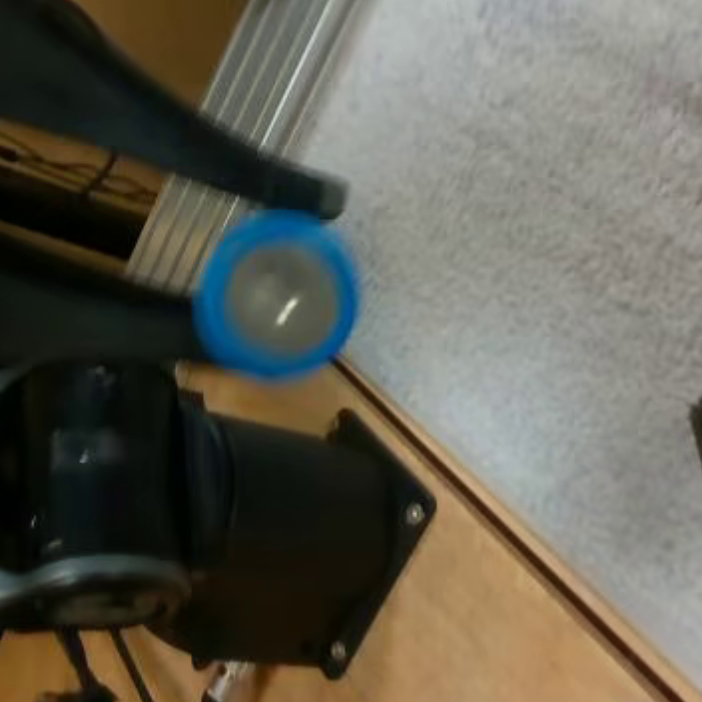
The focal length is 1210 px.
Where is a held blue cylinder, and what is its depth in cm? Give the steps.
Position in the image: (276, 294)
Opposite edges: (274, 212), (274, 377)
Apparent size = 377 - 212 = 165 px
Physical size ≈ 2.5 cm
Depth = focal length × physical size / apparent size = 1210 × 2.5 / 165 = 18.3 cm
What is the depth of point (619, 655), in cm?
40.4
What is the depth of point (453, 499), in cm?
47.7
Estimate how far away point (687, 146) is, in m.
0.420
